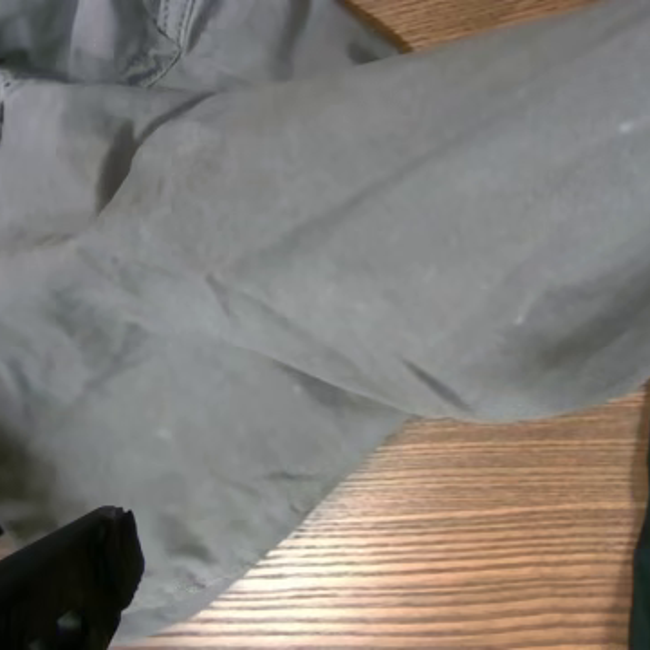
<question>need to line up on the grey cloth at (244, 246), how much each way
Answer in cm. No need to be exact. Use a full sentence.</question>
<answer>Before approaching the grey cloth, the arm must first move 6 cm to the left and 0 cm up.</answer>
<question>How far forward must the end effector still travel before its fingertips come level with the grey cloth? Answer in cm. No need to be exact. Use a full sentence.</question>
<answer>The forward offset of the grey cloth from the gripper's fingertips along the tool axis is 16 cm.</answer>
